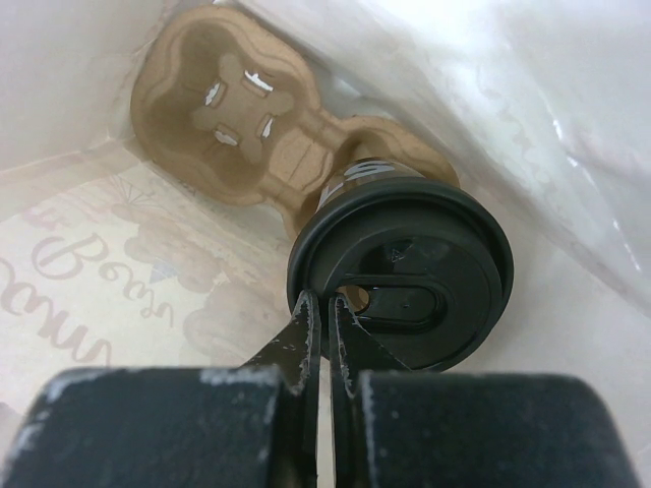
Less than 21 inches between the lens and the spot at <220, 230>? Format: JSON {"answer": true}
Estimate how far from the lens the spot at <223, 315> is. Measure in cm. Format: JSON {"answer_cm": 18.1}
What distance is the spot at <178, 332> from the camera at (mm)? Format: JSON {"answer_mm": 160}
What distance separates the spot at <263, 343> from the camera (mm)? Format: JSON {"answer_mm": 183}
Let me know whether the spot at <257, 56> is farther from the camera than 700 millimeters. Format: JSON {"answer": false}
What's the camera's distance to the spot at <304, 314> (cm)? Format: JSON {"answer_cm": 11.6}
